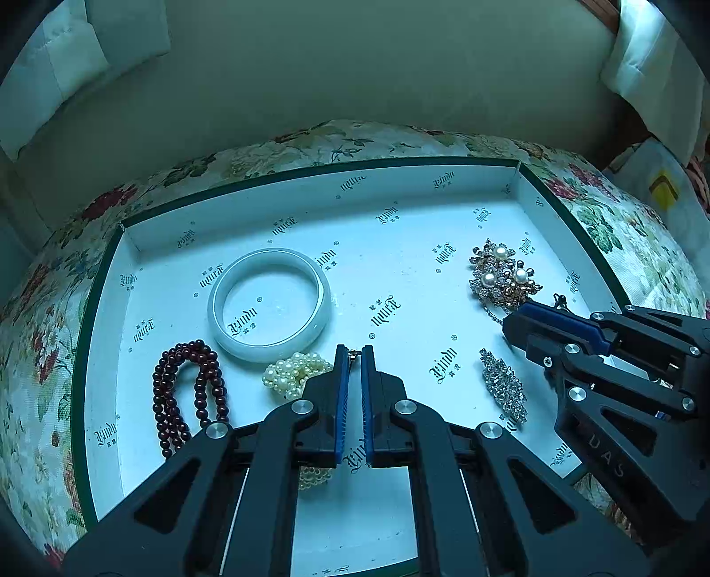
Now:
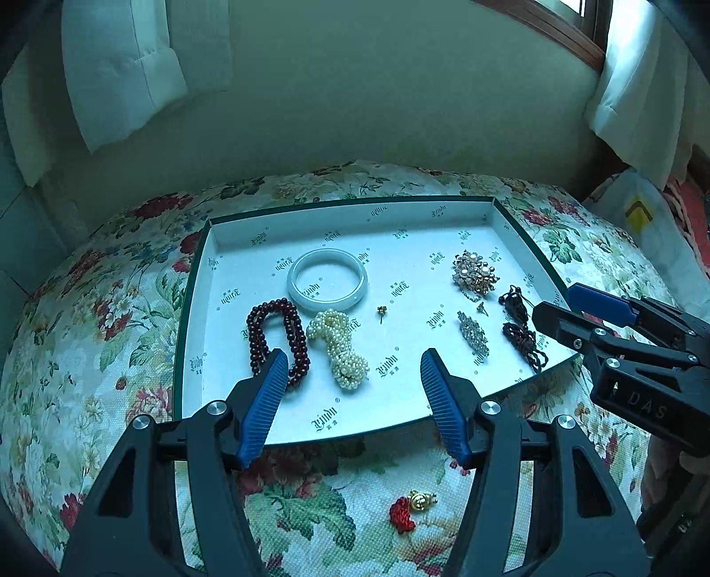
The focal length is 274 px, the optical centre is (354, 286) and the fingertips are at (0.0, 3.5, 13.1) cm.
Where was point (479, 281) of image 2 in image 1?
[511, 292]
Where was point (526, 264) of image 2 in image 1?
[568, 257]
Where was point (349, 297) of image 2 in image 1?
[299, 333]
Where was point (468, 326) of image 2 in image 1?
[497, 374]
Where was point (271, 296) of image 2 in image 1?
[188, 333]
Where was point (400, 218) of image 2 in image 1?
[387, 191]
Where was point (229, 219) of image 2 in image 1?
[144, 216]
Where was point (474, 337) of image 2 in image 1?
[506, 394]
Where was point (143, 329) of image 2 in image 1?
[66, 373]
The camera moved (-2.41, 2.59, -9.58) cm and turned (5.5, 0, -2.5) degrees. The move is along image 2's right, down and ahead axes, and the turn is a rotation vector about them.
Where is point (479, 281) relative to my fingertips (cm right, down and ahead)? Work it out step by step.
Match in image 1: (511, 292)
Lens distortion: noticeable, but triangulation still works here
With the camera's turn undone = (511, 292) rotated by (-5.5, 0, 2.5) degrees = (511, 325)
Disparity in y = 325 - 281 = 44 px
Pixels from centre = 325 - 286 = 39 px
Depth = (focal length * move down - pixels from centre * move ahead) / disparity = (274 * 2.59 - 39 * (-9.58)) / 44 = (709.66 - (-373.62)) / 44 = 1083.28 / 44 = 24.6 cm
Right of the camera ≈ 12.0 cm
Down from the camera ≈ -0.5 cm
Offset = (right, down, depth) - fingertips = (12.0, -0.5, 24.6) - (0.0, 3.5, 13.1) = (12.0, -4.0, 11.5) cm
Between the fingers? no
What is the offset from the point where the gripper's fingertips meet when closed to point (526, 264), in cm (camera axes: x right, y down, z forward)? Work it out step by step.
Match in image 1: (568, 257)
Lens distortion: too large to triangulate
Estimated depth ≈ 25.8 cm
Right of the camera ≈ 18.9 cm
Down from the camera ≈ -2.5 cm
Offset = (right, down, depth) - fingertips = (18.9, -2.5, 25.8) - (0.0, 3.5, 13.1) = (18.9, -6.0, 12.7) cm
Between the fingers? no
